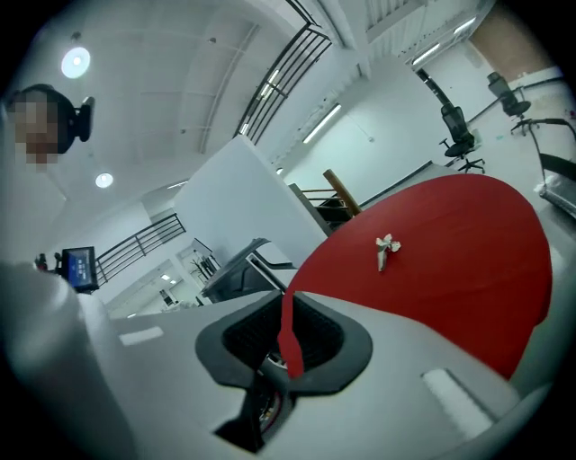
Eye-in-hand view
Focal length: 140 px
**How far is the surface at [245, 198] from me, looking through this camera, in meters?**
Close to 1.533m.

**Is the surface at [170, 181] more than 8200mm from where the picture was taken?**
No.

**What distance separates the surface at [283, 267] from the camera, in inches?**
The surface at [283, 267] sits about 44.8in away.

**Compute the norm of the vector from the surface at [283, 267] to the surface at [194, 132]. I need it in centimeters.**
Close to 617.6cm.

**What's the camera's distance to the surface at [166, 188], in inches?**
Depth: 156.8in.

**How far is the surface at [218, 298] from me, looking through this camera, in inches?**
It's about 33.6in away.

